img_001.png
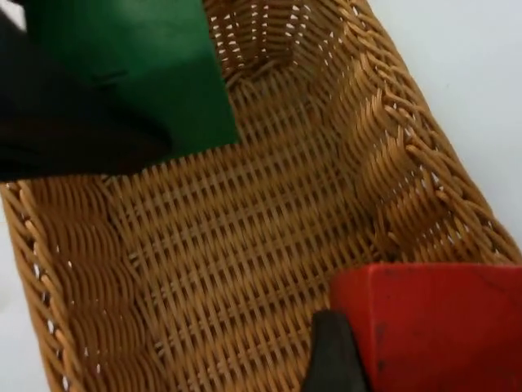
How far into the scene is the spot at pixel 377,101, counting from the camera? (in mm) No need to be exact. About 246 mm.
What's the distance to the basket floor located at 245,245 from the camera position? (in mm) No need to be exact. About 272 mm.
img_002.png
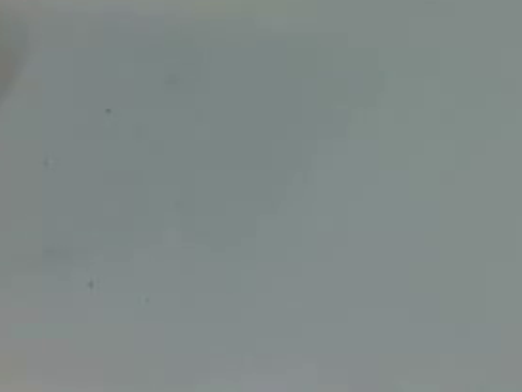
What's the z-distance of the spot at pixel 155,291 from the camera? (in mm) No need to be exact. About 488 mm.
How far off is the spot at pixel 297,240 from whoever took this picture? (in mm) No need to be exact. About 495 mm.
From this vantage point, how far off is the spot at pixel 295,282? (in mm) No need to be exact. About 482 mm.
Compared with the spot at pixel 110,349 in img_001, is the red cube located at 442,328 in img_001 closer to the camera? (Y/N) Y.
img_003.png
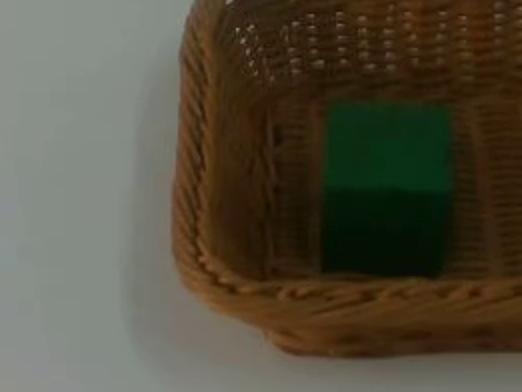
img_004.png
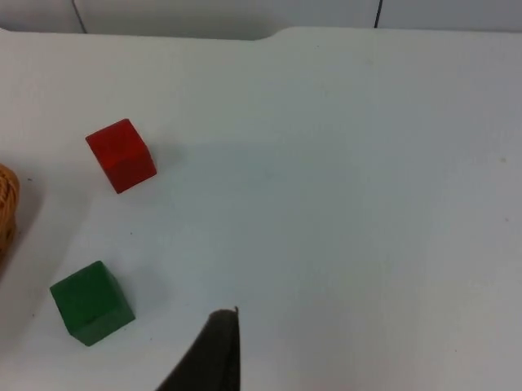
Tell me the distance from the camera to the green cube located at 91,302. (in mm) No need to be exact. About 430 mm.
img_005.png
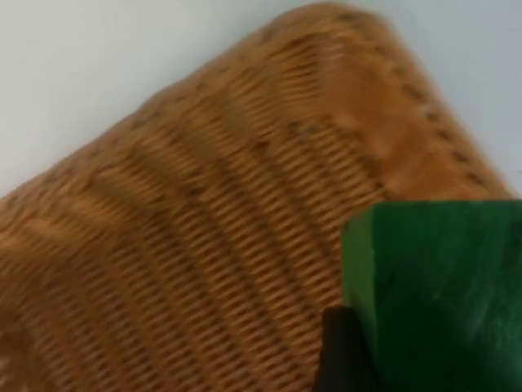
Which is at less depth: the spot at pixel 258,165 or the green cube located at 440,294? The green cube located at 440,294.
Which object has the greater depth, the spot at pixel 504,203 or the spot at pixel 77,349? The spot at pixel 77,349.
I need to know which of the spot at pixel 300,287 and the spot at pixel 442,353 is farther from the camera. The spot at pixel 300,287.
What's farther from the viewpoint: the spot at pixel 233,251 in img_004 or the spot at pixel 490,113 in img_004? The spot at pixel 490,113 in img_004.
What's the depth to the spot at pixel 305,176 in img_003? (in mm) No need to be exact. About 533 mm.
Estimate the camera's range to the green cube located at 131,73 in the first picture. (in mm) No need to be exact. About 124 mm.
